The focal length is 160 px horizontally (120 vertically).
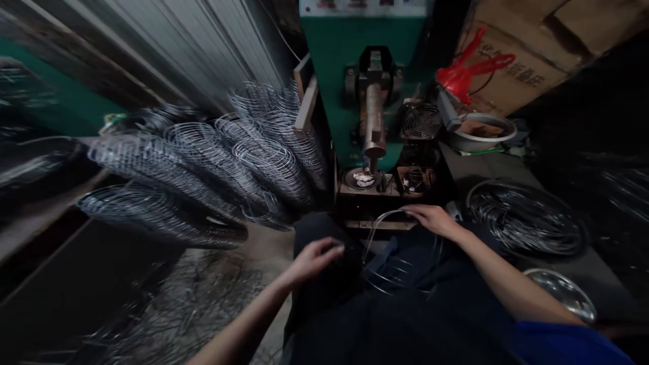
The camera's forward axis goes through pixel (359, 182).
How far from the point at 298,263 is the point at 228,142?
25.23 inches

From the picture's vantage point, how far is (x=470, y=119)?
83.0 cm

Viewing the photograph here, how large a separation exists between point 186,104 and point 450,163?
6.091ft

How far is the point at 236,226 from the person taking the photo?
1038 mm

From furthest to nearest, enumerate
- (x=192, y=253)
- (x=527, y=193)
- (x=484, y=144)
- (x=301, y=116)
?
(x=192, y=253) → (x=484, y=144) → (x=527, y=193) → (x=301, y=116)

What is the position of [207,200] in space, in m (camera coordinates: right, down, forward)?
(-0.752, 0.121, 0.785)

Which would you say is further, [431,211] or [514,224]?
[514,224]

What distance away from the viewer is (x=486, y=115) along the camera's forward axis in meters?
0.844

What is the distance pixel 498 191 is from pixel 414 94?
0.587 meters

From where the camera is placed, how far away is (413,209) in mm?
385

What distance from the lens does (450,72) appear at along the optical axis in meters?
0.501

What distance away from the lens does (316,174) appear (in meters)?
0.899

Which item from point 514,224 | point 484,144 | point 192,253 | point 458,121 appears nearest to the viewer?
point 458,121

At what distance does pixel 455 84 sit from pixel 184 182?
1.101 metres

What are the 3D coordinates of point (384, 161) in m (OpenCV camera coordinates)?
(0.145, -0.162, 0.936)

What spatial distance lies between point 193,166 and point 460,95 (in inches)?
40.21

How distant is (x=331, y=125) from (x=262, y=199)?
0.610 metres

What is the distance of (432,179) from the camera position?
2.925ft

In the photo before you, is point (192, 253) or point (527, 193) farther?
point (192, 253)

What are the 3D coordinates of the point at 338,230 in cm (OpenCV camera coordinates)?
(-6.5, 19.1, 47.5)

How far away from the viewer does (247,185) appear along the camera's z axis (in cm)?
79.3

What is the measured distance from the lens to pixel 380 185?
0.933m
